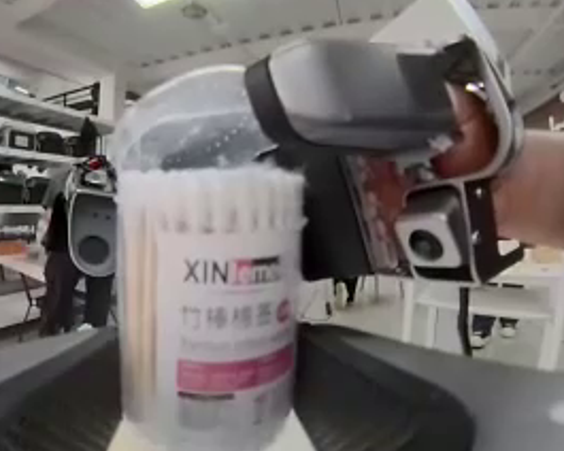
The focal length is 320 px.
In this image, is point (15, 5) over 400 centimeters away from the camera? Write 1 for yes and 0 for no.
0

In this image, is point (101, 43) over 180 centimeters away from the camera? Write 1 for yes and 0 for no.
1

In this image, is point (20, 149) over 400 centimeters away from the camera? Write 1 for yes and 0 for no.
0

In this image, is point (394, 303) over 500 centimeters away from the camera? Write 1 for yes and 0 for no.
0

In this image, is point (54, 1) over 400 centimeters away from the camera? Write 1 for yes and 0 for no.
0

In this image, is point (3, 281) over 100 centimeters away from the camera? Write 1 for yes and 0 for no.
1

